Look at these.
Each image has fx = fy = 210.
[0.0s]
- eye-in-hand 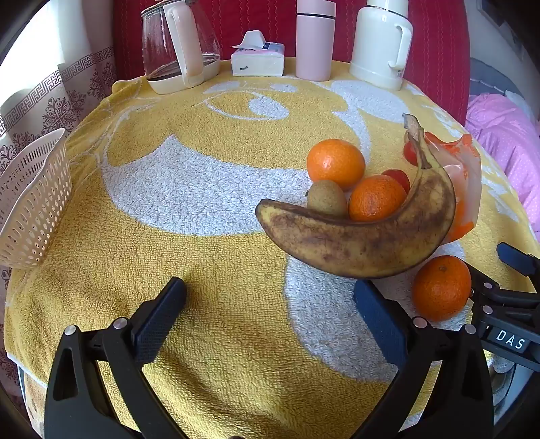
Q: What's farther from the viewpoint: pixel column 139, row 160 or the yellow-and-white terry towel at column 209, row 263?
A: pixel column 139, row 160
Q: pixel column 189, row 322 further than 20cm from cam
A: nope
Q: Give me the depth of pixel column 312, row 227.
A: 9.6cm
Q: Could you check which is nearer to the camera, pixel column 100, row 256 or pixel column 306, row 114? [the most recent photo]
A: pixel column 100, row 256
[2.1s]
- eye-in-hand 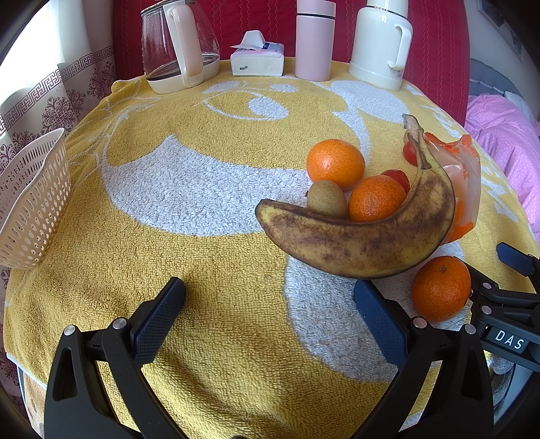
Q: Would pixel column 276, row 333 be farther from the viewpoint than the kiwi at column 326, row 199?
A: nope
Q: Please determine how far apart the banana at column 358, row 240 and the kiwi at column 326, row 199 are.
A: 3.6cm
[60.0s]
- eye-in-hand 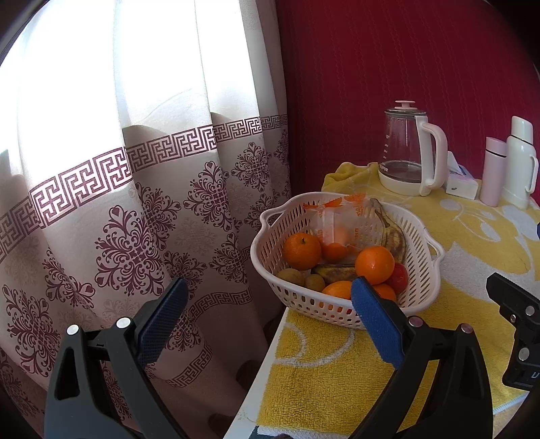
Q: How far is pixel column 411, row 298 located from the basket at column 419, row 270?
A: 2.9cm
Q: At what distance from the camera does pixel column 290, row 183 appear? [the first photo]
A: 15.3cm
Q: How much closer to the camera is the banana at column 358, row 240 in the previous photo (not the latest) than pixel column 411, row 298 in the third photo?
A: 5.7cm
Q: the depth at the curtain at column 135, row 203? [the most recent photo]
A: 24.1cm
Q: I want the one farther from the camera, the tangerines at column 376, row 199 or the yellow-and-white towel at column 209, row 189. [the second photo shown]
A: the yellow-and-white towel
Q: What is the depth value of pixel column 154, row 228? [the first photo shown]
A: 13.3cm
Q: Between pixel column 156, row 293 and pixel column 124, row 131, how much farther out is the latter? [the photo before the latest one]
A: 9.9cm
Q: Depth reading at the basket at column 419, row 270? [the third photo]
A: 15.8cm
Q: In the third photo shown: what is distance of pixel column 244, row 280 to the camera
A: 50.3cm
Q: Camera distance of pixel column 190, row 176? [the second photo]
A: 15.9cm
